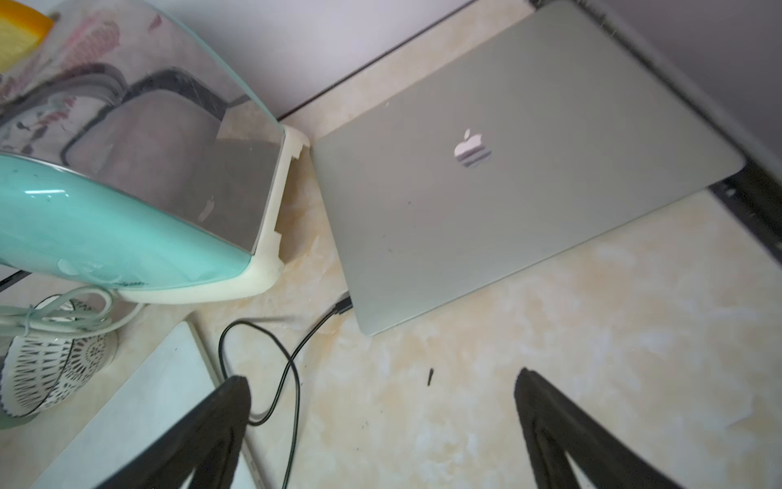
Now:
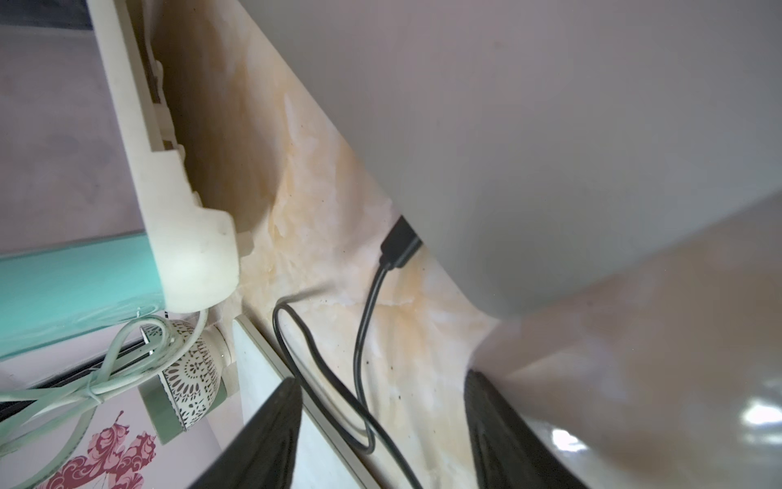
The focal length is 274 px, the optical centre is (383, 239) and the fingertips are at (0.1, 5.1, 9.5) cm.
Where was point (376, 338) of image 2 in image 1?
[305, 349]
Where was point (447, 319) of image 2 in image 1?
[345, 342]
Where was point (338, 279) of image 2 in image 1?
[298, 316]
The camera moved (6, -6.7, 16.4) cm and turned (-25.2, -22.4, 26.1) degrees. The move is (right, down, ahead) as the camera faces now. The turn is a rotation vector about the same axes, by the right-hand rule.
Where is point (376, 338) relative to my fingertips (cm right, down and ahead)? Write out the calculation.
Same point in image 1: (305, 349)
Lens distortion: small
Without the rotation = (305, 349) rotated by (25.2, 22.4, -26.1) degrees = (439, 222)
Shift in y = 222 - 338 = -116 px
Pixels from centre = 222 - 239 = -17 px
Depth = (focal length · move down - pixels from centre · move ahead) / shift = (274 · (-6.7) - (-17) · 16.4) / (-116) = (-1835.8 - (-278.8)) / (-116) = -1557 / (-116) = 13.4 cm
Right of the camera ≈ -0.3 cm
Down from the camera ≈ 4.5 cm
From the fingertips = (right, down, depth) - fingertips = (-0.3, 4.5, 13.4) - (0.1, 5.1, 9.5) = (-0.4, -0.6, 3.9) cm
Between the fingers? no
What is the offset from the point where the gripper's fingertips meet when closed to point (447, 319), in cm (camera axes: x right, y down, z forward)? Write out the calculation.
Same point in image 1: (345, 342)
Lens distortion: small
Without the rotation = (345, 342) rotated by (25.2, 22.4, -26.1) degrees = (473, 203)
Shift in y = 203 - 319 = -116 px
Pixels from centre = 203 - 239 = -36 px
Depth = (focal length · move down - pixels from centre · move ahead) / shift = (274 · (-6.7) - (-36) · 16.4) / (-116) = (-1835.8 - (-590.4)) / (-116) = -1245.4 / (-116) = 10.7 cm
Right of the camera ≈ 2.5 cm
Down from the camera ≈ 3.0 cm
From the fingertips = (right, down, depth) - fingertips = (2.5, 3.0, 10.7) - (0.1, 5.1, 9.5) = (2.4, -2.1, 1.2) cm
Between the fingers? no
